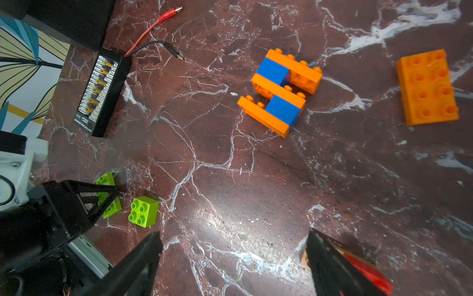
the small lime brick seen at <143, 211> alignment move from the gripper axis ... left 5 inches, down 4 inches
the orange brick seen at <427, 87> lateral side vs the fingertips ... right
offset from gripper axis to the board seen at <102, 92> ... left 9 inches, up 1 inch
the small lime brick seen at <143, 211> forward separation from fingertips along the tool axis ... 4 inches
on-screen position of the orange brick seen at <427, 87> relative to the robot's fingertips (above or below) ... above
